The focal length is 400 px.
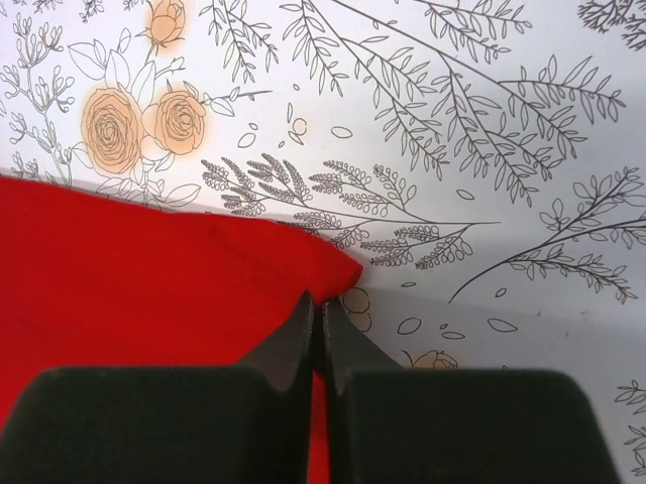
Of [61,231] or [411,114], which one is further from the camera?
[61,231]

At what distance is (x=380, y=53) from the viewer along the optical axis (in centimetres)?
12.9

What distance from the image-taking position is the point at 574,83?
0.110 m

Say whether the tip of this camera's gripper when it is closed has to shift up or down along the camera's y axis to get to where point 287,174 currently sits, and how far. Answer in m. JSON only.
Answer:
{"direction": "up", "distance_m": 0.046}

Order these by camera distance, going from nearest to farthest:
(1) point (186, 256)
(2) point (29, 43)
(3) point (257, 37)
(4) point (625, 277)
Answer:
(4) point (625, 277)
(3) point (257, 37)
(1) point (186, 256)
(2) point (29, 43)

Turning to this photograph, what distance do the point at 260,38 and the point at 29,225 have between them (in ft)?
0.532

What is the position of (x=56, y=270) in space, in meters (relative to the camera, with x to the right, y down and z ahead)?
(-0.140, 0.013, 0.206)

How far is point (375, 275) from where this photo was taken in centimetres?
14.4

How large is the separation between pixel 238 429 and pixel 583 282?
121 mm

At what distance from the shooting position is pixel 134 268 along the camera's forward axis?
0.183 metres

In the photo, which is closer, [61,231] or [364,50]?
[364,50]

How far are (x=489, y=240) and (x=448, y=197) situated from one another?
1.9 centimetres

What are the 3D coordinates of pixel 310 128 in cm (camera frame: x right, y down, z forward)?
(-0.5, -4.3, 14.4)

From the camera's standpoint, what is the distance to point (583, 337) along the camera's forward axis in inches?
4.77

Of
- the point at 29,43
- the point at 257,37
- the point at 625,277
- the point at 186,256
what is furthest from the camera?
the point at 29,43

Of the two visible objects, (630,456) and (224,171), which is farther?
(224,171)

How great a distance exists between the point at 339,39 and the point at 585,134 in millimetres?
82

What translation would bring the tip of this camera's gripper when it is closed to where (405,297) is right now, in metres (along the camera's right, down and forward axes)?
(0.031, -0.001, -0.008)

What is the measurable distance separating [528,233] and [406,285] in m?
0.043

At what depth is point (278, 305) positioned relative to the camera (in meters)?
0.155

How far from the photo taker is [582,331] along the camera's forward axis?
0.397 feet

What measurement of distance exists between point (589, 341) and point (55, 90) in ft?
0.811

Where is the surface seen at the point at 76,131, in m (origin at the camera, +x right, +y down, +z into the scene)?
(-0.120, -0.056, 0.190)

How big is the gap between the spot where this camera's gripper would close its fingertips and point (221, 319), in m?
0.045

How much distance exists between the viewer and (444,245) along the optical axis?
5.22 inches

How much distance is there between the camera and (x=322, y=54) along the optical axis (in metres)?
0.137

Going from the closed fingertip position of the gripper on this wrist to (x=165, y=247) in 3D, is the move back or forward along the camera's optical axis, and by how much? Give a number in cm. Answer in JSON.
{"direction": "forward", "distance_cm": 2.5}
